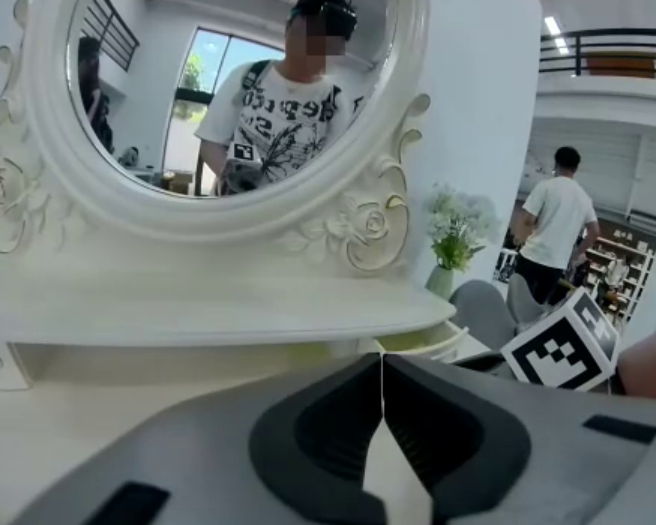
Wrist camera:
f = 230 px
Camera-to-point at 403,216 range? A rough figure will do. Say it as you would aloud. three hundred sixty-three millimetres
How far away from the viewer does the point at 267,165 sit? A rough figure will do. Say it as you would aloud. two hundred eighty-six millimetres
Give me the depth of the point at 246,353. A rough figure will do. Say it as you would aloud. three hundred millimetres
i need the depth for the point at 334,440
A rough figure will do. Say it as you would aloud. seventy-six millimetres
Work out how far the point at 421,242 is from the camera's viewpoint. A rough figure will do. Say it as you would aloud. four hundred nine millimetres
Give me the depth of the point at 562,116. A rough figure will do. Say it as you would aloud. one thousand three hundred sixty-nine millimetres
depth of the point at 361,128
A rough figure will do. Say it as you would aloud. two hundred seventy-eight millimetres
What's the spatial distance between the point at 361,128 and the point at 403,216? A rough figure will do. Say it as you would aloud. one hundred sixty-one millimetres
